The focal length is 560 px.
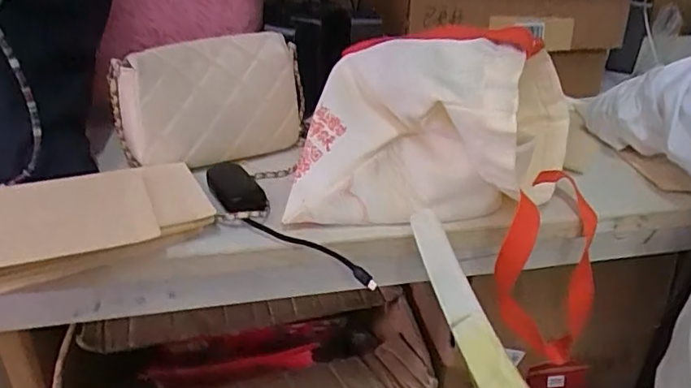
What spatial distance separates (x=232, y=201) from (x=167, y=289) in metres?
0.101

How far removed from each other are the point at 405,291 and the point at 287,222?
1.331 ft

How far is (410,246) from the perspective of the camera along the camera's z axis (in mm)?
542

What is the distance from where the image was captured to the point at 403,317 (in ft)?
2.938

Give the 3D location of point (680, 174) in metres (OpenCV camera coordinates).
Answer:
(0.390, -0.022, 0.647)

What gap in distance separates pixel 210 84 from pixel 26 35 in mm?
191

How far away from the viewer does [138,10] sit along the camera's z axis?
0.641 meters

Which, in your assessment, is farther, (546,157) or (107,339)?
(107,339)

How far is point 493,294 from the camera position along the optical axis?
0.631m

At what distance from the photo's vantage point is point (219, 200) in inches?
21.96

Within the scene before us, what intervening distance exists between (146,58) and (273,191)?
0.631ft

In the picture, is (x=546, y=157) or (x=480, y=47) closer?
(x=480, y=47)

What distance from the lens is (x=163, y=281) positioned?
19.73 inches

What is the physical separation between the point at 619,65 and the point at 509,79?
67.4 centimetres

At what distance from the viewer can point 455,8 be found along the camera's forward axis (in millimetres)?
844

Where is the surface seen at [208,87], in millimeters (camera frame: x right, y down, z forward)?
(-148, -116, 601)

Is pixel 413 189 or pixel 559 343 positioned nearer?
pixel 413 189

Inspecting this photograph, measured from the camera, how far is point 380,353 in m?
0.890

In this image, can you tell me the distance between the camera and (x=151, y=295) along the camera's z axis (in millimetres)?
512

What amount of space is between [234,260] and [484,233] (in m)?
0.245

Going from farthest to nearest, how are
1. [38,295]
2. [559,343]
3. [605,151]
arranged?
1. [605,151]
2. [559,343]
3. [38,295]

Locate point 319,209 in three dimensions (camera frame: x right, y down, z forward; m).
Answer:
(-0.024, 0.014, 0.523)

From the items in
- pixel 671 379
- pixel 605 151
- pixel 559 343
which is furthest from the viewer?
pixel 605 151
